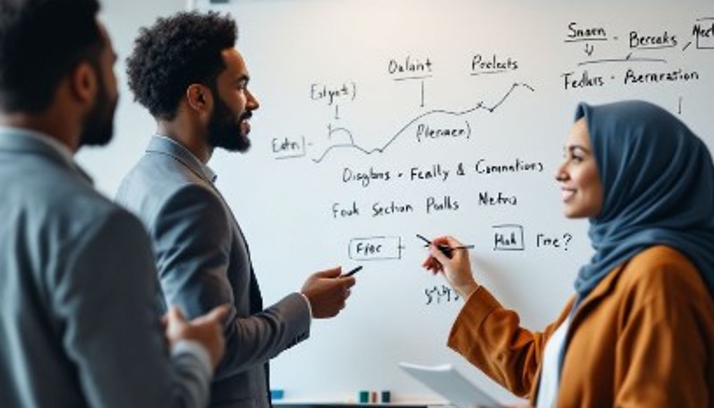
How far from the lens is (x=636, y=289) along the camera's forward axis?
200 centimetres

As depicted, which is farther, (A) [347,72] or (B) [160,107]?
(A) [347,72]

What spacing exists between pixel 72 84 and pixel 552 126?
202 cm

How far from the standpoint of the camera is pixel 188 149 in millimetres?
2443

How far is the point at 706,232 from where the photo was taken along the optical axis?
6.84ft

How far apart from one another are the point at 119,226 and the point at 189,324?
0.23 m

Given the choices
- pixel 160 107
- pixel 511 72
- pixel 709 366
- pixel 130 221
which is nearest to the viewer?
pixel 130 221

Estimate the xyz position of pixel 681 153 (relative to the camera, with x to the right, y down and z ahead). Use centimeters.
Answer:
(54, -9, 208)

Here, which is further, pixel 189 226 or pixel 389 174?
pixel 389 174

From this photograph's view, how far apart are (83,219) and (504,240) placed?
2.08 meters

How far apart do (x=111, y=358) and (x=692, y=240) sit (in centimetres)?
103

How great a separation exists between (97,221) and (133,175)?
86 cm

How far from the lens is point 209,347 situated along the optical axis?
1698 millimetres

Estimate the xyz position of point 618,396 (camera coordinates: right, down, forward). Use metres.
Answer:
(0.42, 0.31, 1.97)

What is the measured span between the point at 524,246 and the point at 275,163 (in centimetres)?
75

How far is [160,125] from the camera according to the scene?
97.9 inches

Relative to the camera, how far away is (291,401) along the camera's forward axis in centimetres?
356

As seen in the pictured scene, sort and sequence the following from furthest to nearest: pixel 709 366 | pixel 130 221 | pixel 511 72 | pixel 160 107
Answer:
pixel 511 72
pixel 160 107
pixel 709 366
pixel 130 221

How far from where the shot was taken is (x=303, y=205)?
3.59 meters

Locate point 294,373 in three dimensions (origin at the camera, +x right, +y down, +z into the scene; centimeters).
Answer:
(-18, 49, 357)

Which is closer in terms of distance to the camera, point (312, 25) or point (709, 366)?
point (709, 366)

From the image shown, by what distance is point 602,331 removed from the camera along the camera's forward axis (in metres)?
2.03

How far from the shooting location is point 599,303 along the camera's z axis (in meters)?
2.09
